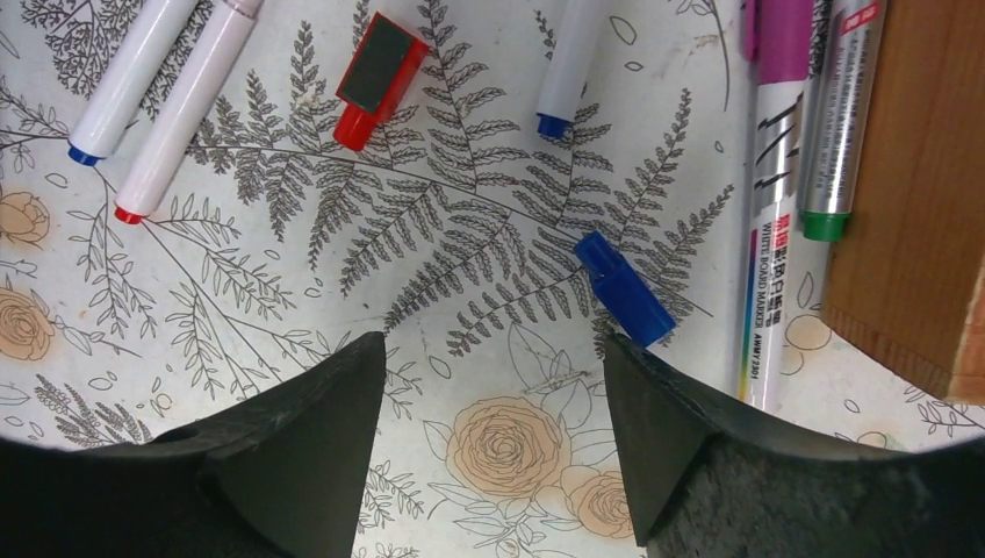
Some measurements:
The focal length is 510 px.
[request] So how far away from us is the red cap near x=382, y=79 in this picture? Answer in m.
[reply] The depth is 0.126 meters.
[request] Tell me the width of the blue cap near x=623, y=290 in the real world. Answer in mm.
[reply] I'd estimate 13 millimeters.
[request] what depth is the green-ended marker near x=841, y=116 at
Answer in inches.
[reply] It's about 4.7 inches away.
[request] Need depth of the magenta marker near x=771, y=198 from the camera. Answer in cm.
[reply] It's about 12.7 centimeters away.
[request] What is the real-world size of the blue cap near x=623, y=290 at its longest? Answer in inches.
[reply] Probably 1.4 inches.
